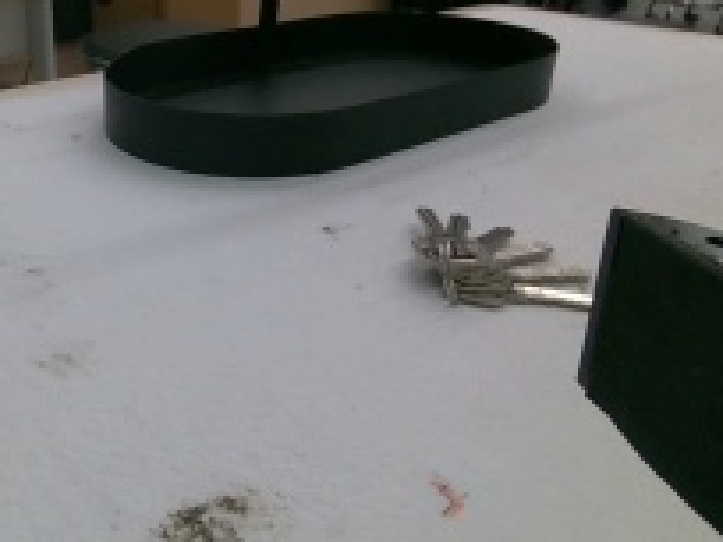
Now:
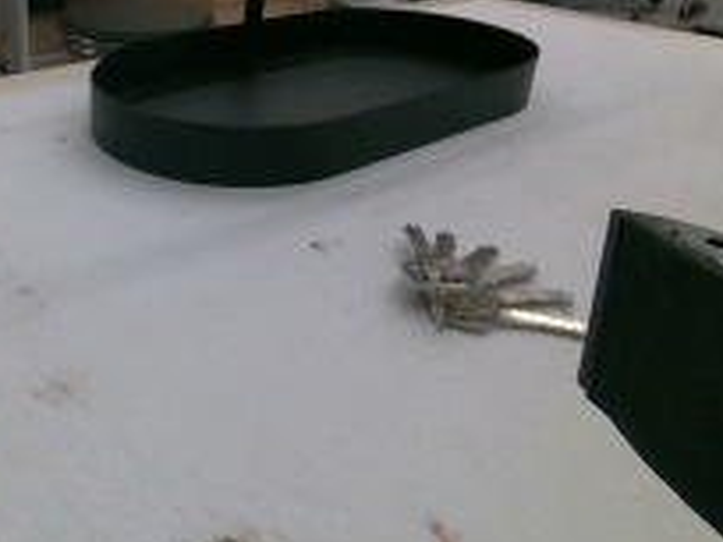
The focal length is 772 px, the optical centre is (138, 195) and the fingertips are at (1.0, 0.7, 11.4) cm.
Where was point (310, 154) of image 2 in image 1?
[323, 145]
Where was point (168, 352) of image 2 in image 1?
[174, 326]
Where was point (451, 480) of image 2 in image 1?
[461, 443]
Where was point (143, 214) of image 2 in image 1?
[154, 202]
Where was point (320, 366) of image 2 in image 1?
[328, 338]
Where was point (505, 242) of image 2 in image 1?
[520, 224]
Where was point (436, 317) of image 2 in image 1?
[448, 293]
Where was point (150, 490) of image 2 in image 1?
[150, 452]
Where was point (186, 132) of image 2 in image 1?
[196, 123]
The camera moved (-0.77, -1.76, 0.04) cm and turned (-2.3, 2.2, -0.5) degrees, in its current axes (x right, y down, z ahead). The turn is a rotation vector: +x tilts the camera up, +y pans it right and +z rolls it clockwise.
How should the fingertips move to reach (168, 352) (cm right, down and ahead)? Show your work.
Match in image 1: (174, 326)
Lens distortion: small
Without the rotation = (174, 326) rotated by (2.3, -2.2, 0.5) degrees = (143, 294)
Shift in y = 294 - 352 = -58 px
Pixels from centre = 294 - 195 = 99 px
Depth = (focal length * move down - pixels from centre * move ahead) / shift = (772 * (-1.76) - 99 * 0.04) / (-58) = (-1358.72 - 3.96) / (-58) = -1362.68 / (-58) = 23.5 cm
Right of the camera = (x - centre x) * depth / focal length = (168 - 138) * 23.5 / 772 = 0.9 cm
Down from the camera = (y - centre y) * depth / focal length = (352 - 195) * 23.5 / 772 = 4.8 cm
From the fingertips = (right, down, depth) - fingertips = (0.9, 4.8, 23.5) - (1.0, 0.7, 11.4) = (-0.1, 4.1, 12.1) cm
Between the fingers? no
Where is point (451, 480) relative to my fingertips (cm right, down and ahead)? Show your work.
Match in image 1: (461, 443)
Lens distortion: small
Without the rotation = (461, 443) rotated by (2.3, -2.2, 0.5) degrees = (421, 408)
Shift in y = 408 - 480 = -72 px
Pixels from centre = 408 - 195 = 213 px
Depth = (focal length * move down - pixels from centre * move ahead) / shift = (772 * (-1.76) - 213 * 0.04) / (-72) = (-1358.72 - 8.52) / (-72) = -1367.24 / (-72) = 19.0 cm
Right of the camera = (x - centre x) * depth / focal length = (451 - 138) * 19.0 / 772 = 7.7 cm
Down from the camera = (y - centre y) * depth / focal length = (480 - 195) * 19.0 / 772 = 7.0 cm
From the fingertips = (right, down, depth) - fingertips = (7.7, 7.0, 19.0) - (1.0, 0.7, 11.4) = (6.7, 6.3, 7.6) cm
Between the fingers? no
